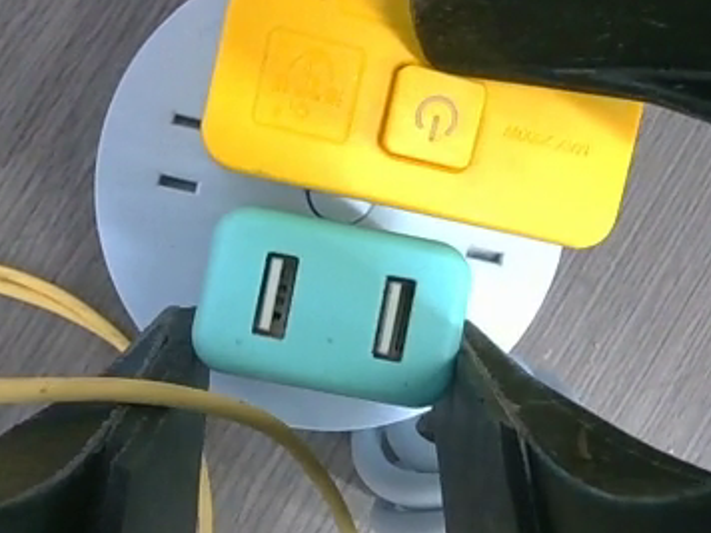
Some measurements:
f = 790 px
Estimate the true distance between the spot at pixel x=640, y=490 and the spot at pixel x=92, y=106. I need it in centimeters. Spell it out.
Fifteen centimetres
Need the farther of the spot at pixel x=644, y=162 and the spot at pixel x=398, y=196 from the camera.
The spot at pixel x=644, y=162
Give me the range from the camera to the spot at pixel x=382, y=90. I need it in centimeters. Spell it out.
Ten centimetres
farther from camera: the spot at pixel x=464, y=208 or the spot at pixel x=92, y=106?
The spot at pixel x=92, y=106
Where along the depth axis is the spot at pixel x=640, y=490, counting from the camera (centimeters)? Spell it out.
Seven centimetres
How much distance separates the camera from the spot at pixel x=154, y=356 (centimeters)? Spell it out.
Eleven centimetres
